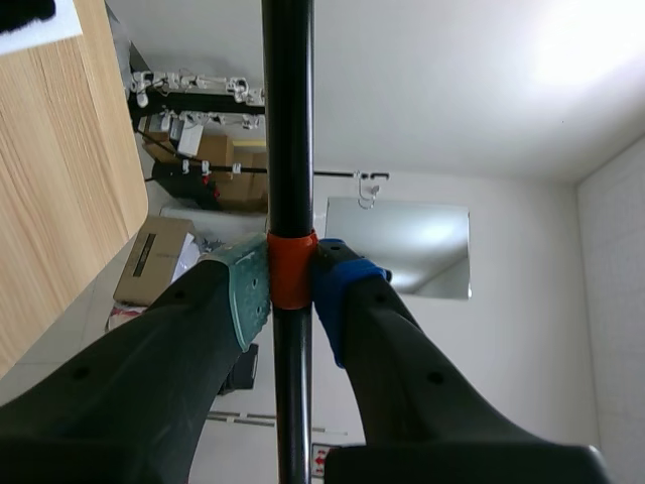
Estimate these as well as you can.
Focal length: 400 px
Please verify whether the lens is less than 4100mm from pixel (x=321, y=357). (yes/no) yes
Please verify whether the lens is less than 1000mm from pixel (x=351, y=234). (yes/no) no
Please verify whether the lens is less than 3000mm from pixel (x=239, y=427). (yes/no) yes
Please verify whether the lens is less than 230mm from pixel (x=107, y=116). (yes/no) no
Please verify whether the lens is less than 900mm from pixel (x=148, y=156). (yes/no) no
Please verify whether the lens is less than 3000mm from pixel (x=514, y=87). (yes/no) yes
